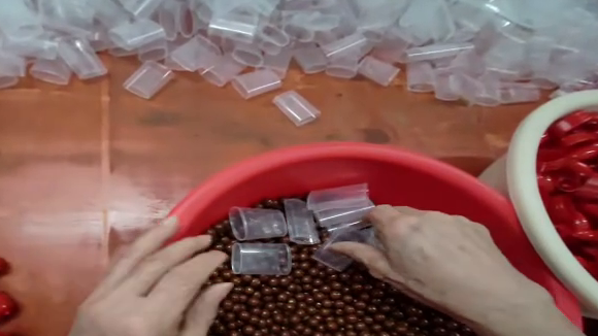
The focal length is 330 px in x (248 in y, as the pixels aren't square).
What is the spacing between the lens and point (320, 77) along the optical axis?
506 millimetres

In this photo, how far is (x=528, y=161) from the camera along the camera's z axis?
1.094ft

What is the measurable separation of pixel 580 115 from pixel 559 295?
0.824 ft

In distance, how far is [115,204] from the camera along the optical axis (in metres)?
0.314

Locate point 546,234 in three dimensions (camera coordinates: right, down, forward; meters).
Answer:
(0.188, 0.072, 0.290)

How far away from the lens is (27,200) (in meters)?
0.292

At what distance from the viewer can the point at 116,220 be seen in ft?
0.998

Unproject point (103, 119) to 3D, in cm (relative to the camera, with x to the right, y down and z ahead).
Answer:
(-22.1, -7.3, 37.2)

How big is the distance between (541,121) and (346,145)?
193 mm

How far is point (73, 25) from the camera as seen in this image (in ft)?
1.307

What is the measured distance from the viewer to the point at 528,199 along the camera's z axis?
1.008ft

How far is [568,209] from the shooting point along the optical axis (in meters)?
0.379

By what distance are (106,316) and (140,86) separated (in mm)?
363

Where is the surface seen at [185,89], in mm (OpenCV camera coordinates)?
(-140, -121, 423)

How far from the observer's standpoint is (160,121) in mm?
390
